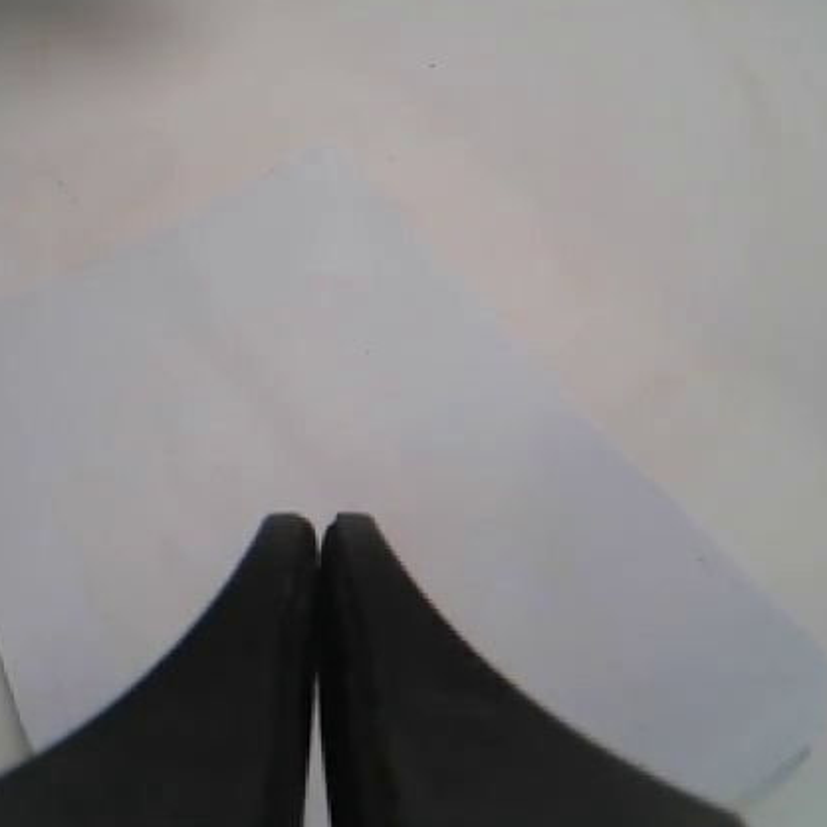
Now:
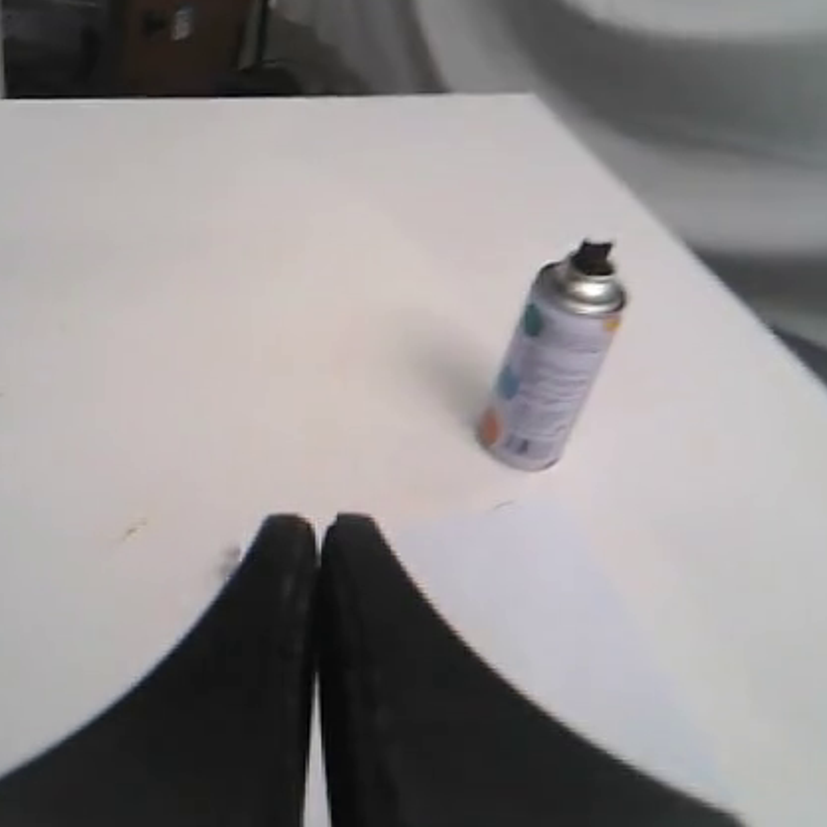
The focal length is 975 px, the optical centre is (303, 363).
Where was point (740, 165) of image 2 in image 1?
out of view
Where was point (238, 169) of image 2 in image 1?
out of view
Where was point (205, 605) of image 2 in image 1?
out of view
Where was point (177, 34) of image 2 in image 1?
out of view
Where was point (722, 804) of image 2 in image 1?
[580, 470]
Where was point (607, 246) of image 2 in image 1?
out of view
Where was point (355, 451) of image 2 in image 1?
[66, 169]
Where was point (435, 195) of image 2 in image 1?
out of view
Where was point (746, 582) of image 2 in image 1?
[597, 175]
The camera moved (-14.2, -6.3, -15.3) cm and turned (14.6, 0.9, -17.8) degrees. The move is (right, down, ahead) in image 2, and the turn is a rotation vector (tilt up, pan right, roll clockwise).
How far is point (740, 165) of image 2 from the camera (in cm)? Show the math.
In image 1: out of view, so can't triangulate
Depth by eye ≈ 111.7 cm
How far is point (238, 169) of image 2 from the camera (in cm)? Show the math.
In image 1: out of view, so can't triangulate
Depth by eye ≈ 91.3 cm
